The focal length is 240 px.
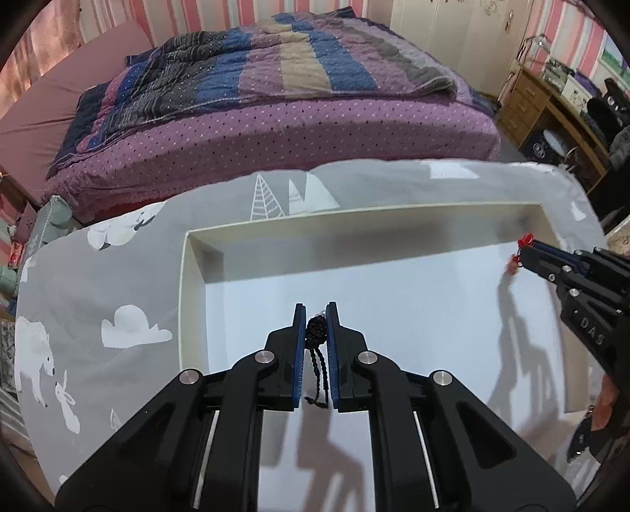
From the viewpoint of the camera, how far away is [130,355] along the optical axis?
13.4 cm

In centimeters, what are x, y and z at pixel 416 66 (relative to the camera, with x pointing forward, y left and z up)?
(77.1, -44.7, 81.0)

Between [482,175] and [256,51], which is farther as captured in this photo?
[256,51]

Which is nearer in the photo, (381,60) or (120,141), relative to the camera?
(120,141)

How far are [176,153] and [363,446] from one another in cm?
88.7

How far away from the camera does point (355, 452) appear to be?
11.5cm

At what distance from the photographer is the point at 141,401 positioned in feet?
0.39

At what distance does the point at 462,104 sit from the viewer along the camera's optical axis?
29.53 inches

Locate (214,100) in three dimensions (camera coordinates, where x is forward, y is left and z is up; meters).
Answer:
(0.674, 0.349, 0.523)

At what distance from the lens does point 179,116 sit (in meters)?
0.68

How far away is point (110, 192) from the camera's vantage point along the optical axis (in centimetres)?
71.0

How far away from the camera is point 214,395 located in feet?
0.19

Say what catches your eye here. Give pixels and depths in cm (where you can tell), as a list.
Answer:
- shallow white tray [193,284]: 14.3 cm
- wooden desk [551,110]

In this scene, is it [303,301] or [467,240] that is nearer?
[303,301]

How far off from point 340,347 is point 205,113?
884 mm

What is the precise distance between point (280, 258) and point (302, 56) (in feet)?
3.51

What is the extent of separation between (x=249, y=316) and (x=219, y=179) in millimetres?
802

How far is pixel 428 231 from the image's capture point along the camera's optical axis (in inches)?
6.82
